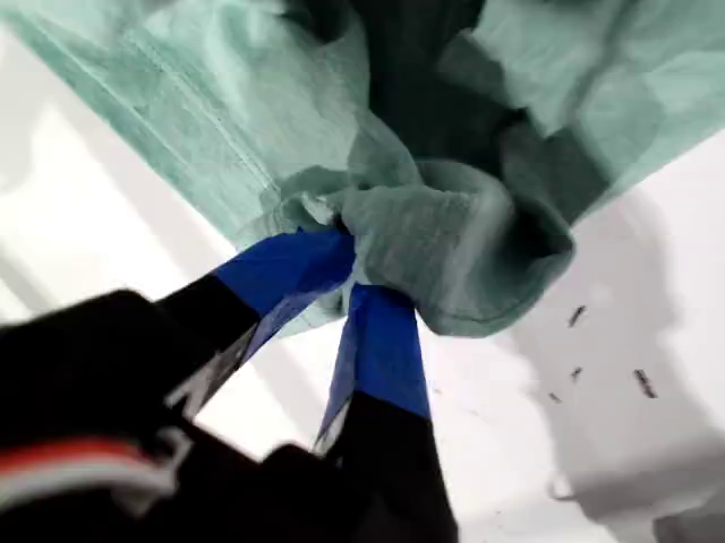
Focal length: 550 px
Checking pixel <611, 261> against pixel <324, 358>, the one with less depth is pixel <611, 261>.
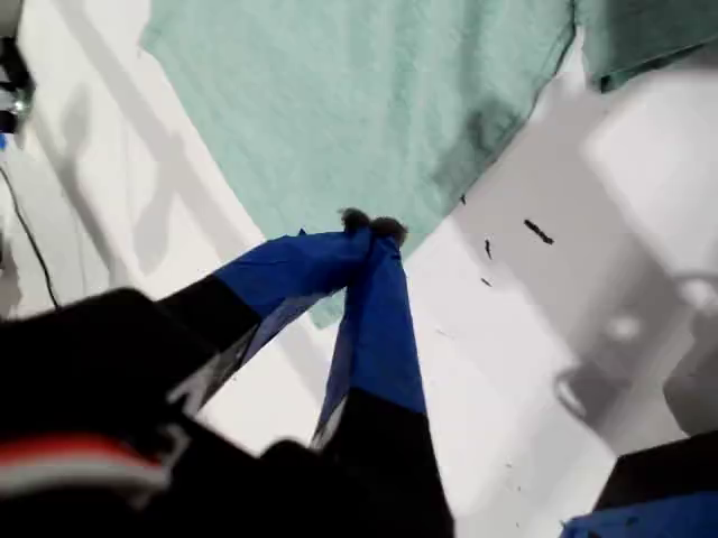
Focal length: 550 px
Checking pixel <152, 205> against pixel <660, 393>, the one with less depth is pixel <660, 393>.
